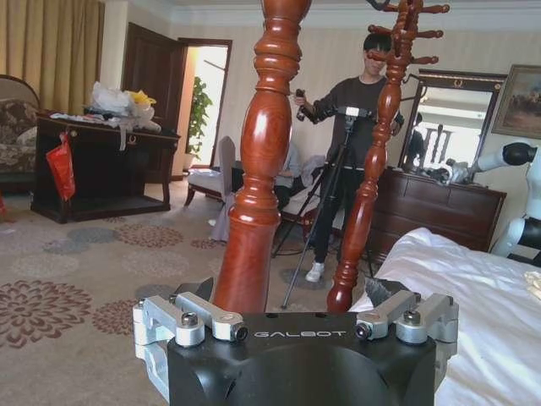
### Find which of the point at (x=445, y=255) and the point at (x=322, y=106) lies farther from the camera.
point at (x=322, y=106)

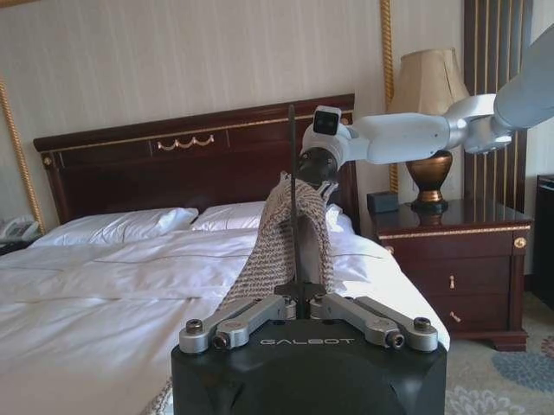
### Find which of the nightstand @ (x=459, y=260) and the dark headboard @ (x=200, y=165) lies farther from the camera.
dark headboard

